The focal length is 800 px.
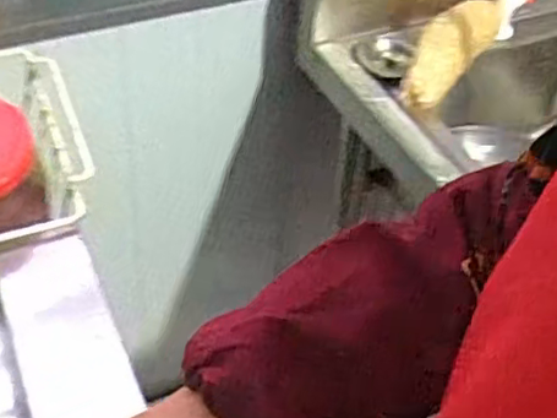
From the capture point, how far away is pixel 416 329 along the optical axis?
412 mm

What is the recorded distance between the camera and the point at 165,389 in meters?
1.505

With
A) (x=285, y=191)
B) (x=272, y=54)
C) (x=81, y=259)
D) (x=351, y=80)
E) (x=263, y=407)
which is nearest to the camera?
(x=263, y=407)

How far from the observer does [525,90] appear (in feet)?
3.772

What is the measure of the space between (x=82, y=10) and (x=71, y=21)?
1.8 centimetres

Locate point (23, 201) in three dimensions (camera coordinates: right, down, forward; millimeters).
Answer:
(-241, -7, 769)

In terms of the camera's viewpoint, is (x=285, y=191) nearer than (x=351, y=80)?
No

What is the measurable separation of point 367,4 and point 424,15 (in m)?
0.099

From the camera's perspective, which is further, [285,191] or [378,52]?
[285,191]

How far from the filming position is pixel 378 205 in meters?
1.209

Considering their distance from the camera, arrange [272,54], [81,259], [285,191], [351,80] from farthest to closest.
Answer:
[285,191], [272,54], [351,80], [81,259]

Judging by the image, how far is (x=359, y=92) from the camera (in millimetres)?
989

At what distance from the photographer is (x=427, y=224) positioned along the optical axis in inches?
16.78

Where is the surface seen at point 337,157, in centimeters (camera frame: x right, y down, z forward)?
(8.5, -7.4, 115.3)

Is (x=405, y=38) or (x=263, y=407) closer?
(x=263, y=407)

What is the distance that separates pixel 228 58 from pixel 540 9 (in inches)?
17.79

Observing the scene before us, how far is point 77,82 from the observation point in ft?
3.550

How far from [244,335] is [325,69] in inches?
25.19

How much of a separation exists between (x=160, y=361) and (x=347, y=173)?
0.605 metres

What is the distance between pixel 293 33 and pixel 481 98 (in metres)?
0.286

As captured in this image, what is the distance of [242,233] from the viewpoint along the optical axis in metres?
1.327

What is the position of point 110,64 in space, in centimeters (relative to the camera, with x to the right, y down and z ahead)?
(-22.2, -19.2, 106.7)

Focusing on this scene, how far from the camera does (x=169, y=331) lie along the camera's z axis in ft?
5.057
